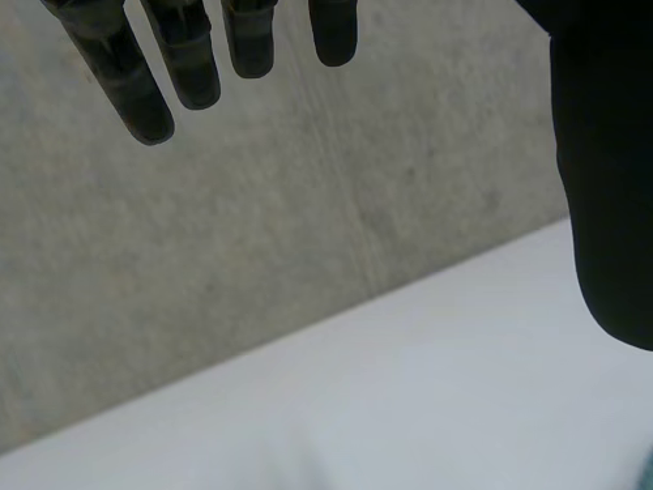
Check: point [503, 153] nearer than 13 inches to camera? no
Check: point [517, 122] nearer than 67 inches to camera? yes
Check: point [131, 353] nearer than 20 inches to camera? no
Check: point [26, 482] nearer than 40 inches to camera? yes
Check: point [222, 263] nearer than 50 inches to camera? yes
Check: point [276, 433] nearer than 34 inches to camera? yes
